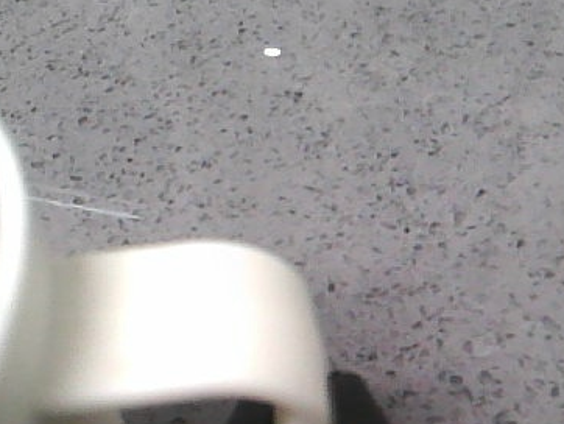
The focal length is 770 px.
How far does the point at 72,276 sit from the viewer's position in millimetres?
80

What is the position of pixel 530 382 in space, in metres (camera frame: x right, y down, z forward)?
(0.052, 0.036, 0.160)

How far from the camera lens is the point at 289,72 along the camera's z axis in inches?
9.32

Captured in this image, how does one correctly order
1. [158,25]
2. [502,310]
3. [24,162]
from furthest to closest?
[158,25], [24,162], [502,310]

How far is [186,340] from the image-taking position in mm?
75

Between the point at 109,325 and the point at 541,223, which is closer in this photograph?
the point at 109,325

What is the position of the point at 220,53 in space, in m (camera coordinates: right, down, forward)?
(-0.019, -0.050, 0.245)

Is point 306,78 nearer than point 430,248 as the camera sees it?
No

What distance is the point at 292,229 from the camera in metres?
0.193

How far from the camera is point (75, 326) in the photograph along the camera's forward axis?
7.6 cm

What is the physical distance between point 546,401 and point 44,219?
0.424ft

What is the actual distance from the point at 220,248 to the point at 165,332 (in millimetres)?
12

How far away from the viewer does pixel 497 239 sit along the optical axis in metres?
0.187

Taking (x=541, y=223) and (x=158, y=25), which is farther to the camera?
(x=158, y=25)

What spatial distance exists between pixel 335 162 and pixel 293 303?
0.419ft

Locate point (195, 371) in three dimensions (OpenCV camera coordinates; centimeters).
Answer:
(-0.8, 1.5, 7.3)

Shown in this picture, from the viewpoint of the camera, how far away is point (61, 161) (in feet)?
0.705

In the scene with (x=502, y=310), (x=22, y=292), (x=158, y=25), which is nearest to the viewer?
(x=22, y=292)

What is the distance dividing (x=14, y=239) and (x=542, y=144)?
165 millimetres

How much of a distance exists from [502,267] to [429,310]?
0.022m

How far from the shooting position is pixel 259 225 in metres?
0.195

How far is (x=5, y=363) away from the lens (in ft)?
0.230

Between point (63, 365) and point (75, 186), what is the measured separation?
0.140 meters
